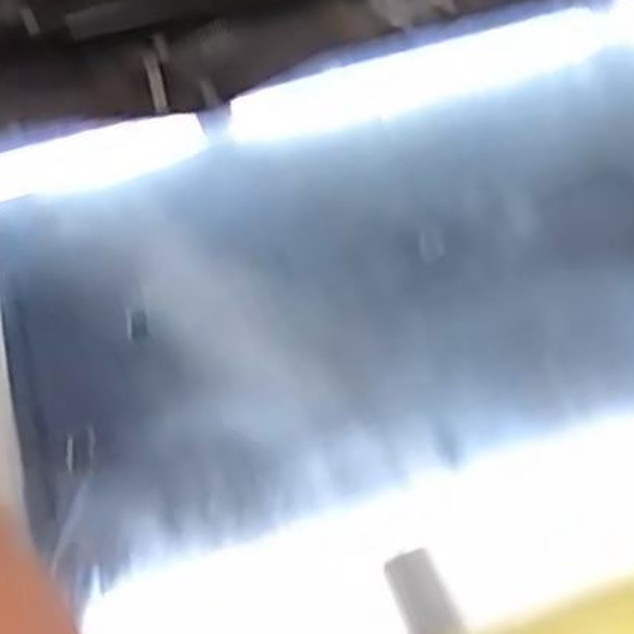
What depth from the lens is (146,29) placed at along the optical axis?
1.600 ft

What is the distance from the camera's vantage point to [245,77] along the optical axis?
49.3 cm

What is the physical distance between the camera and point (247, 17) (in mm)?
513

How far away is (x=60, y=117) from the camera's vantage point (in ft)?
1.503

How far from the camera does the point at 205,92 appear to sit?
48.1 cm

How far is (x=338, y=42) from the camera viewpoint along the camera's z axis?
49.9 cm

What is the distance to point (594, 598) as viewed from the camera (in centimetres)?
31.3

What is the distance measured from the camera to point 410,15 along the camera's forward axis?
0.499 metres

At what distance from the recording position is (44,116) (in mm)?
453
